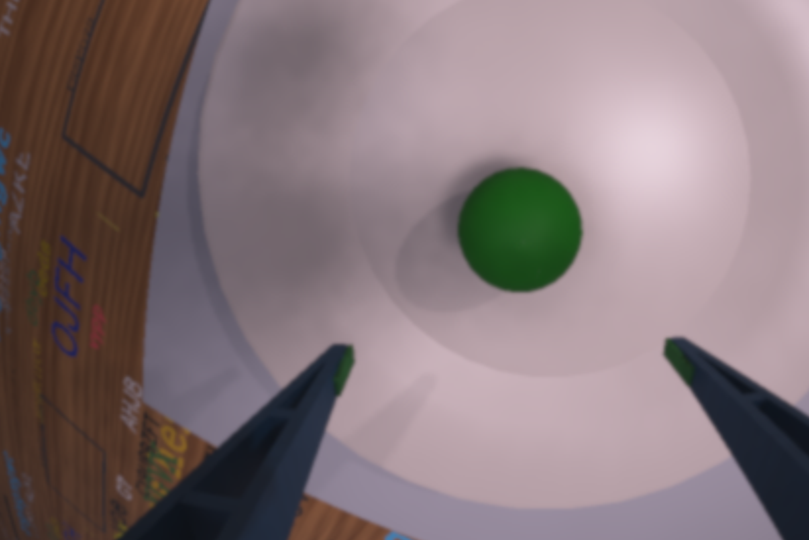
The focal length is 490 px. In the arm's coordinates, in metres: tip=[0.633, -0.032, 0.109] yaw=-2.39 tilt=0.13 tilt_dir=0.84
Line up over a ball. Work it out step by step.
Ball: pixel (519, 230)
Where the gripper would land: (518, 281)
Error right in the image ≈ 0.000 m
Error up in the image ≈ 0.016 m
Image right, in the arm's axes = (cos(yaw), sin(yaw)) = (cos(-2.39), sin(-2.39)) = (-0.731, -0.683)
Image up, in the arm's axes = (-sin(yaw), cos(yaw)) = (0.683, -0.731)
Move = error right * image right + error up * image up = 0.000 * (-0.731, -0.683) + 0.016 * (0.683, -0.731) = (0.011, -0.012) m
Target = tip + move = (0.633, -0.032) + (0.011, -0.012) = (0.644, -0.044) m
Distance to move = sqrt(0.011^2 + (-0.012)^2) = 0.016 m
Lined up before moving (within 0.02 m)? 0.016 < 0.02, so yes
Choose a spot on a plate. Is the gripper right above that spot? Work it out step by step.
Plate: pixel (588, 81)
Where the gripper would land: (518, 281)
Error right in the image ≈ 0.022 m
Error up in the image ≈ 0.060 m
Image right, in the arm's axes = (cos(yaw), sin(yaw)) = (cos(-2.39), sin(-2.39)) = (-0.731, -0.683)
Image up, in the arm's axes = (-sin(yaw), cos(yaw)) = (0.683, -0.731)
Move = error right * image right + error up * image up = 0.022 * (-0.731, -0.683) + 0.060 * (0.683, -0.731) = (0.025, -0.059) m
Target = tip + move = (0.633, -0.032) + (0.025, -0.059) = (0.658, -0.091) m
Distance to move = sqrt(0.025^2 + (-0.059)^2) = 0.064 m
Lined up (within 0.02 m)? 0.064 >= 0.02, so no
